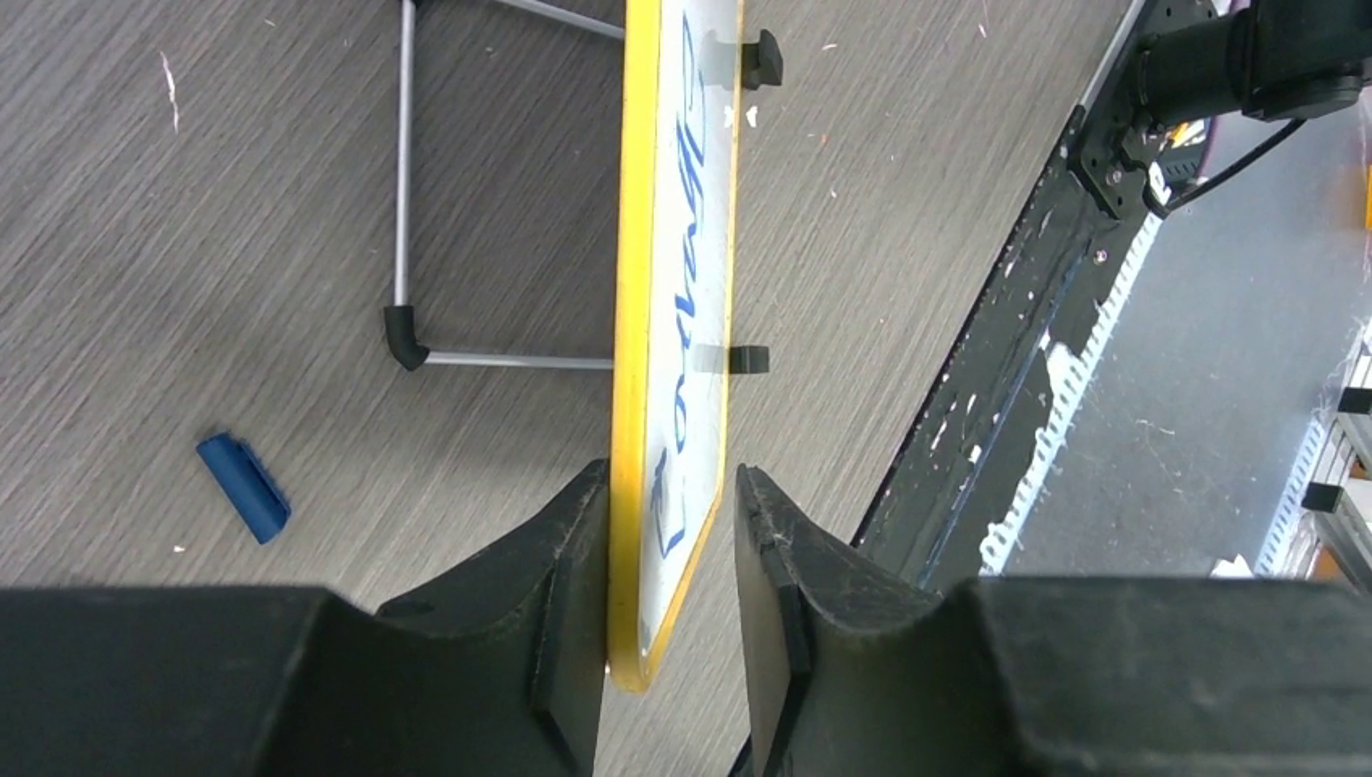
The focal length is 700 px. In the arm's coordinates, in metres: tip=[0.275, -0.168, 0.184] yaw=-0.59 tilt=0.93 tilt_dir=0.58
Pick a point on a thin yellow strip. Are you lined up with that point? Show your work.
Thin yellow strip: at (622, 543)
Where the gripper would land if lowered vertically: (667, 474)
Gap right in the image ≈ -0.020 m
Gap up in the image ≈ -0.008 m
Image right, in the arm's axes = (cos(yaw), sin(yaw)) = (cos(-0.59), sin(-0.59)) = (0.831, -0.556)
Image up, in the arm's axes = (-sin(yaw), cos(yaw)) = (0.556, 0.831)
Move = gap right × image right + gap up × image up = -0.020 × (0.831, -0.556) + (-0.008) × (0.556, 0.831) = (-0.021, 0.004) m
New position = tip + move = (0.275, -0.168) + (-0.021, 0.004) = (0.254, -0.164) m
Length of the move = √((-0.021)² + 0.004²) = 0.021 m
Lined up (within 0.02 m)? 0.021 ≥ 0.02, so no
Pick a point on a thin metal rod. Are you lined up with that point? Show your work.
Thin metal rod: at (402, 235)
Where the gripper would land if lowered vertically: (667, 474)
Gap right in the image ≈ -0.036 m
Gap up in the image ≈ 0.074 m
Image right, in the arm's axes = (cos(yaw), sin(yaw)) = (cos(-0.59), sin(-0.59)) = (0.831, -0.556)
Image up, in the arm's axes = (-sin(yaw), cos(yaw)) = (0.556, 0.831)
Move = gap right × image right + gap up × image up = -0.036 × (0.831, -0.556) + 0.074 × (0.556, 0.831) = (0.011, 0.082) m
New position = tip + move = (0.275, -0.168) + (0.011, 0.082) = (0.286, -0.086) m
Length of the move = √(0.011² + 0.082²) = 0.083 m
Lined up (within 0.02 m)? 0.083 ≥ 0.02, so no
